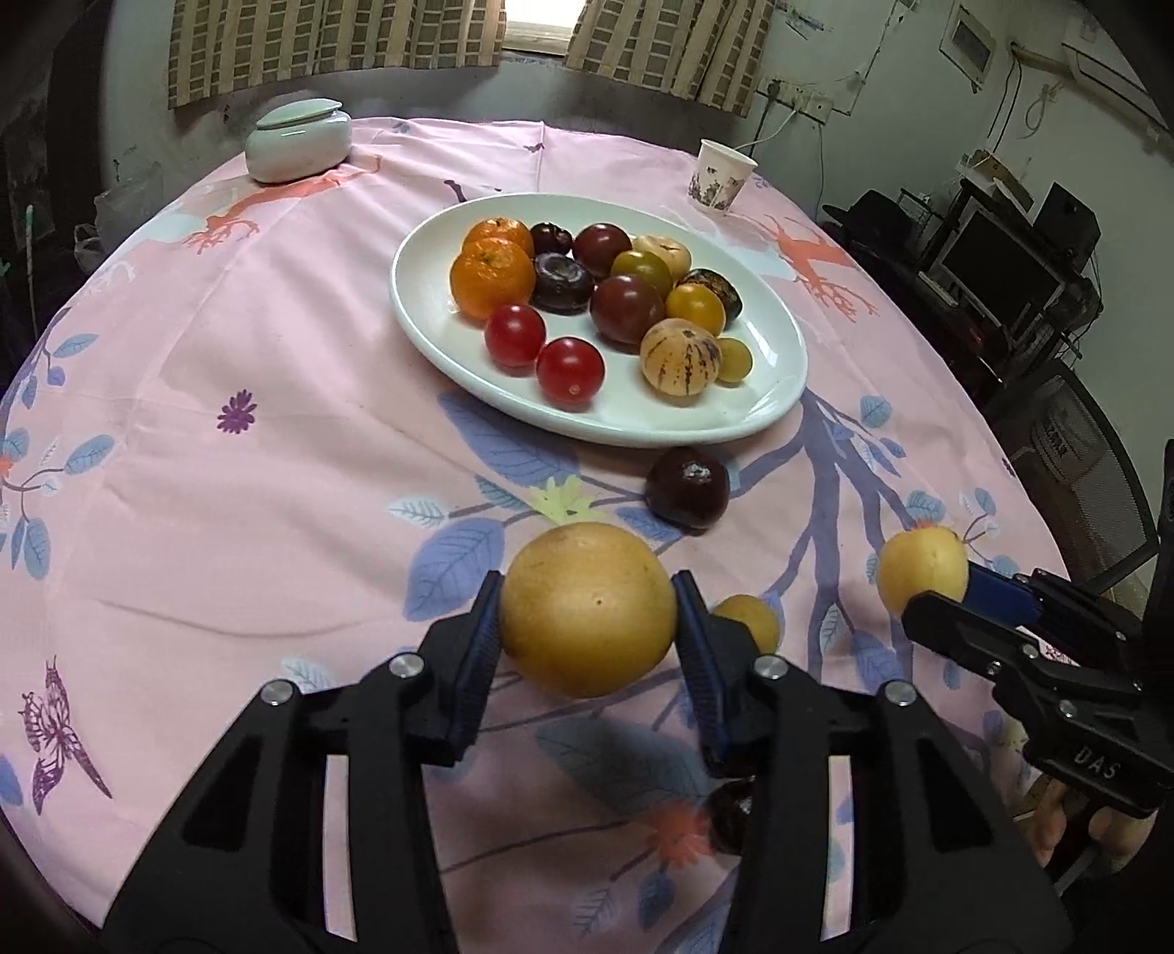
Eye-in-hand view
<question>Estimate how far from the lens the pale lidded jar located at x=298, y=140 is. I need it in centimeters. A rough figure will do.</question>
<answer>Depth: 32cm.</answer>
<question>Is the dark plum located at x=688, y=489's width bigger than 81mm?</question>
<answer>no</answer>
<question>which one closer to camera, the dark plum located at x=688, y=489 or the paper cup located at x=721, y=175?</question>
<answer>The dark plum is nearer.</answer>
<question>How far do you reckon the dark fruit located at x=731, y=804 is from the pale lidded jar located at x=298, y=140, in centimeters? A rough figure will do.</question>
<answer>They're about 63cm apart.</answer>
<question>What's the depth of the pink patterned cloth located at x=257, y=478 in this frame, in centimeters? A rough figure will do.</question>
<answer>Somewhere near 16cm.</answer>
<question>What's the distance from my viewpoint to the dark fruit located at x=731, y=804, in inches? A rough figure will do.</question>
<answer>I'd estimate 5in.</answer>
